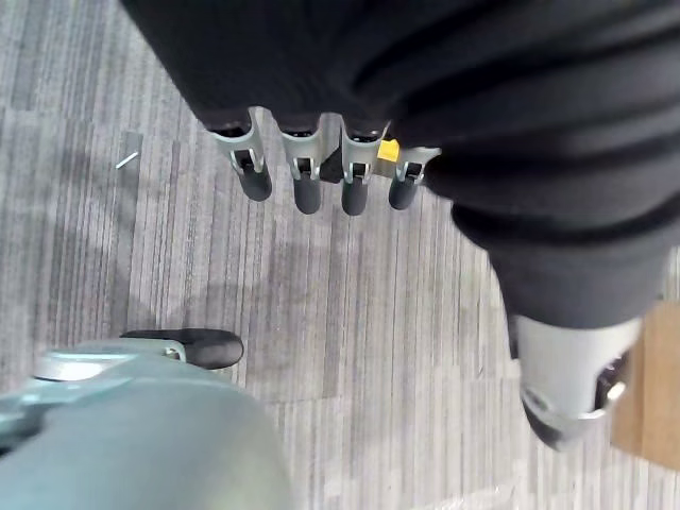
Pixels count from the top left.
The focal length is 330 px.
Work out how far the point at (92, 198) is from the camera's viewpoint. -> The depth of the point at (92, 198) is 520 millimetres.
Work out how far the point at (509, 420) is from the camera's viewpoint. -> The depth of the point at (509, 420) is 831 millimetres.
Work out how far the point at (648, 320) is from the camera's viewpoint. -> The depth of the point at (648, 320) is 1045 millimetres.
Work out how far the point at (469, 471) is from the camera's viewpoint. -> The depth of the point at (469, 471) is 779 millimetres.
Work out how far the point at (216, 466) is from the camera's viewpoint. -> The depth of the point at (216, 466) is 154 millimetres.
